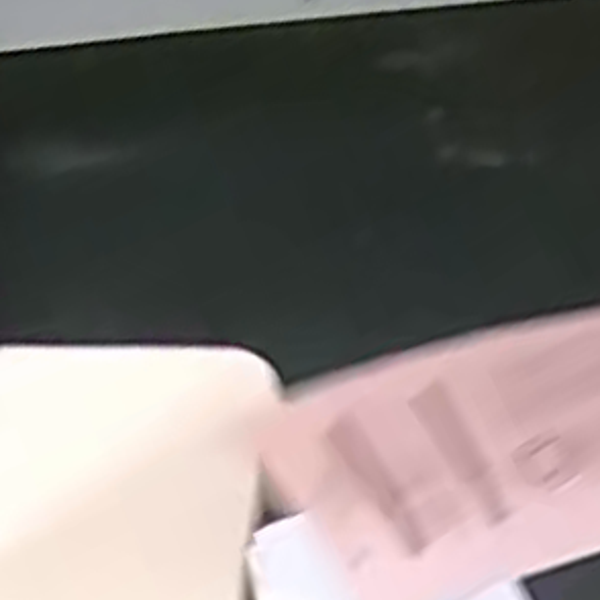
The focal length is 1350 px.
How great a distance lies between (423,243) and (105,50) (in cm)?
13.8

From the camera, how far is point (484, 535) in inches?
7.67

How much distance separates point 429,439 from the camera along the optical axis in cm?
18.3

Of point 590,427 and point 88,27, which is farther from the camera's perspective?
point 88,27

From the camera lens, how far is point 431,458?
0.608 ft

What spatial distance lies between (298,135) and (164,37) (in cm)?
6.4

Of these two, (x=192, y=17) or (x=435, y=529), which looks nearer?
(x=435, y=529)

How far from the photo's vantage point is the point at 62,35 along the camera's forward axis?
477 mm

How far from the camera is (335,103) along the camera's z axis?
455 mm

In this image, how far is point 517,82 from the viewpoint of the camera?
1.449ft

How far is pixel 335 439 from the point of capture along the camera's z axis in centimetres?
17.9

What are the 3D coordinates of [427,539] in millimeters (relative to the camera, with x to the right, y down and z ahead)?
(18, 34, 195)

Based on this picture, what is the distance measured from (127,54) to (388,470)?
32.0 centimetres

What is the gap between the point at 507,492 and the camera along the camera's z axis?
0.190 m

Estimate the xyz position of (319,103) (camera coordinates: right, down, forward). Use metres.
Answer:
(0.006, -0.067, 0.456)

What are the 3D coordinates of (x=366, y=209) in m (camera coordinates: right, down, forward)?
(0.022, -0.030, 0.440)

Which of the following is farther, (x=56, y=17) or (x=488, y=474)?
(x=56, y=17)

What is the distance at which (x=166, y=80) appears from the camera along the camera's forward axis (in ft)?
1.549

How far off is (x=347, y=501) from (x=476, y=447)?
0.063 feet
